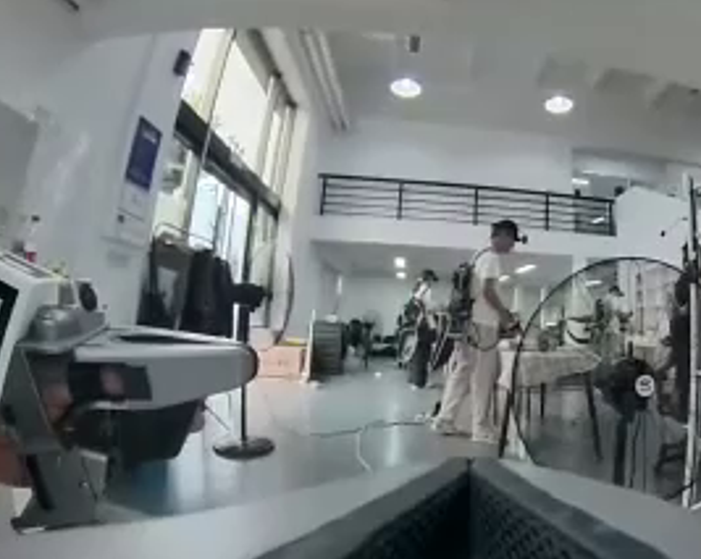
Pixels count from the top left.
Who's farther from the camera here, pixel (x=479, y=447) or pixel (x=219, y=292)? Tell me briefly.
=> That would be pixel (x=219, y=292).
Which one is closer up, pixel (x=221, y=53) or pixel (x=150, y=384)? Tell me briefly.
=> Pixel (x=150, y=384) sits closer.
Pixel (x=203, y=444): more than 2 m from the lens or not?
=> Yes
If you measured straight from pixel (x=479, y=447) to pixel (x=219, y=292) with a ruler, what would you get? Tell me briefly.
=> Roughly 2.34 m.
